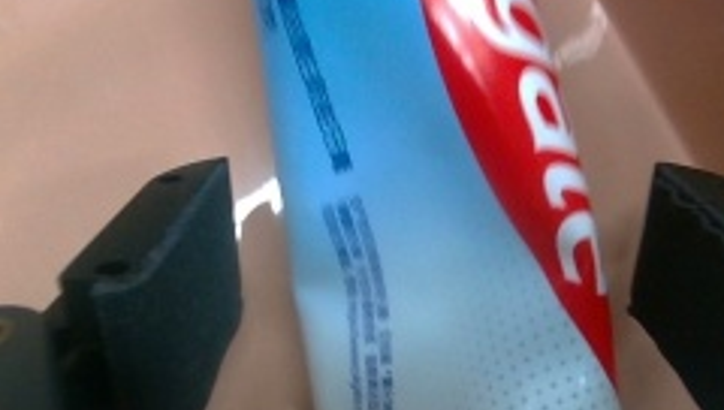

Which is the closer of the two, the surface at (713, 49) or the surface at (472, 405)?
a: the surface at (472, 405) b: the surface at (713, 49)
a
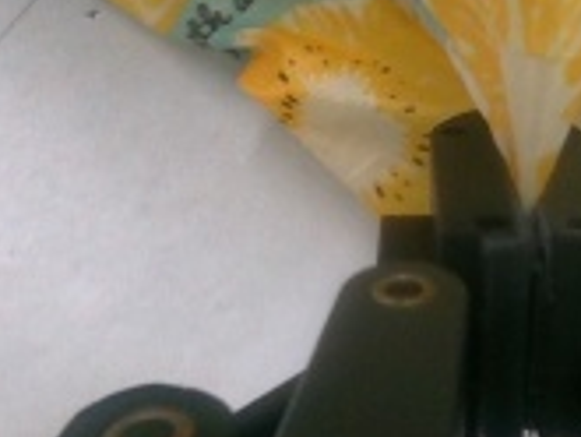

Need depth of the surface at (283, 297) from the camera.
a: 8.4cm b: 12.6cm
b
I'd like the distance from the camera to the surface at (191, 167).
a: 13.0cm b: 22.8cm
a
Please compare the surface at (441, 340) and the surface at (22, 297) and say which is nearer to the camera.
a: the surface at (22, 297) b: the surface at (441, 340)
b
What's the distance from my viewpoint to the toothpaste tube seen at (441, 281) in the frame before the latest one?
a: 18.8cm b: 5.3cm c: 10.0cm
c
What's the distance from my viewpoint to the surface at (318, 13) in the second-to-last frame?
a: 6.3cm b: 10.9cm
b
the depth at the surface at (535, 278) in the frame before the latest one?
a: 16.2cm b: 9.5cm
b
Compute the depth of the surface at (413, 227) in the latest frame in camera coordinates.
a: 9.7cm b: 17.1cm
a
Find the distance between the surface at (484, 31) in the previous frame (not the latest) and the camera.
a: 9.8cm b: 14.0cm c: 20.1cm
a
